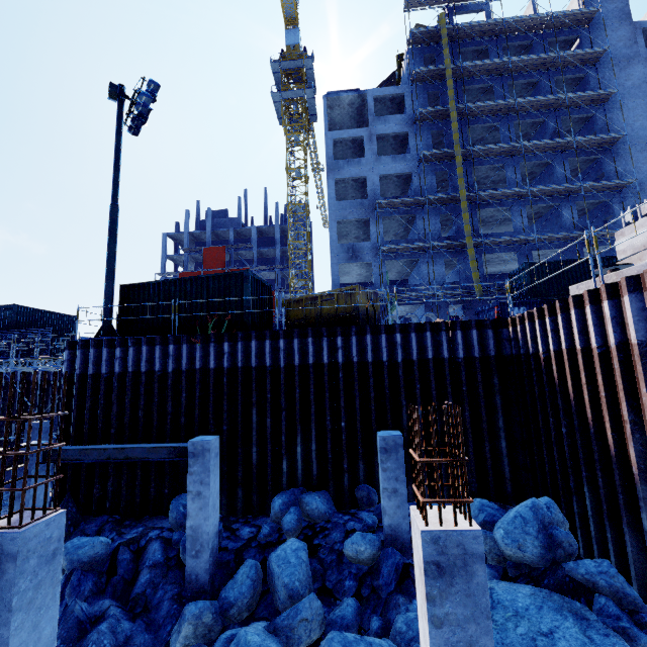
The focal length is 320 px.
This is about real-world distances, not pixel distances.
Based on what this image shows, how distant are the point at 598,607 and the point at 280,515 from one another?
7278 mm

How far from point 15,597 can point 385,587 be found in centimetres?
669

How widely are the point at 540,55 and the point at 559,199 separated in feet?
40.8

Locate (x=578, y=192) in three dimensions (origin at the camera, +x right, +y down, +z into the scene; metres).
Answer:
(21.13, -10.84, 26.78)

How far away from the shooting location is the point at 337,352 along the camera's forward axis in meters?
11.1

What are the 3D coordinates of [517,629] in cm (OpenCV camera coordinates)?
(294, 464, 491)

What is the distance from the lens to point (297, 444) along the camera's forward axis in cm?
1070

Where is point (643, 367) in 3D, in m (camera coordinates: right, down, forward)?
(5.81, 0.80, 5.88)

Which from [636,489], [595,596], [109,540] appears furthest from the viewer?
[109,540]

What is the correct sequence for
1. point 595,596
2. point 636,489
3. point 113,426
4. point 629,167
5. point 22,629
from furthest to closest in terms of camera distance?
point 629,167 > point 113,426 > point 636,489 > point 595,596 > point 22,629

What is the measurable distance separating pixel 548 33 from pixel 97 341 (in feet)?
142

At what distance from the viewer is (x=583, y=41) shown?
95.7 feet

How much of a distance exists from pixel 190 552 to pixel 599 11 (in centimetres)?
4939

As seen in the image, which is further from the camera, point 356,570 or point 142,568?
point 142,568

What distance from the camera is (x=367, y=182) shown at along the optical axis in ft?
94.7

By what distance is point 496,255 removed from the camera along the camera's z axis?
94.8 feet

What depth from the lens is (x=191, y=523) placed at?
27.1 ft

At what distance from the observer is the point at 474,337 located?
1074 centimetres

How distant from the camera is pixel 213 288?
13.1m

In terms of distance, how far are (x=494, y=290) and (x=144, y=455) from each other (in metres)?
24.9

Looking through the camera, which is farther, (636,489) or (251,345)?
(251,345)

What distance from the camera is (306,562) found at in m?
7.76
